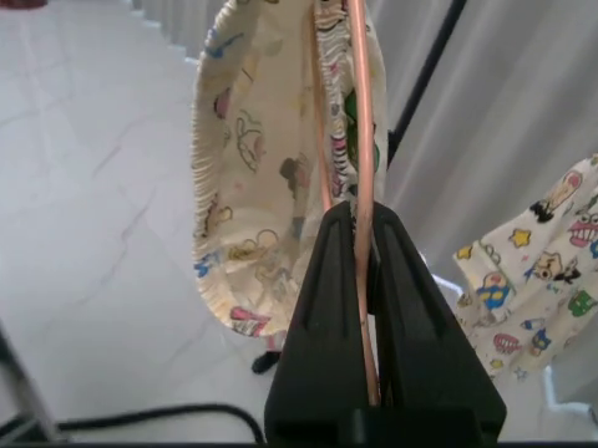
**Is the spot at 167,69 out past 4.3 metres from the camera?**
no

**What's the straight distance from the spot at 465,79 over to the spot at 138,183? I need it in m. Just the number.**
1.238

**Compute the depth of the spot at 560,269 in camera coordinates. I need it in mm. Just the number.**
580

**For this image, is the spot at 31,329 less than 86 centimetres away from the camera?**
no

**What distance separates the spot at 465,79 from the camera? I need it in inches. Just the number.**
48.3

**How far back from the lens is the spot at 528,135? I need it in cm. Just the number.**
114.4

